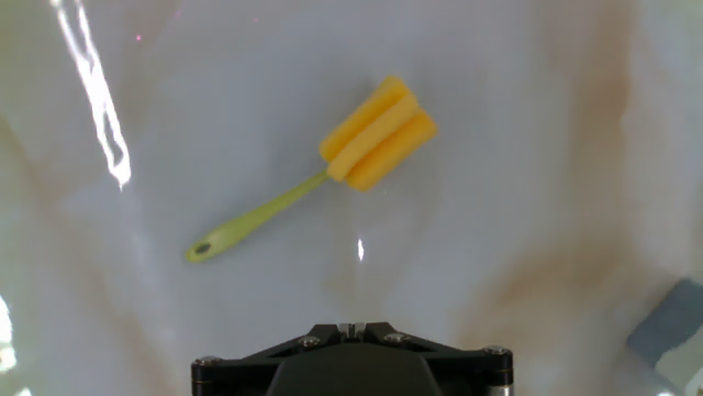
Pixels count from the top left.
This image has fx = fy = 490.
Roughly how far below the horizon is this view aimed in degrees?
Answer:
81°
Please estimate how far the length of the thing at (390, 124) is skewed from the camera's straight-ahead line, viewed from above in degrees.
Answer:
51°
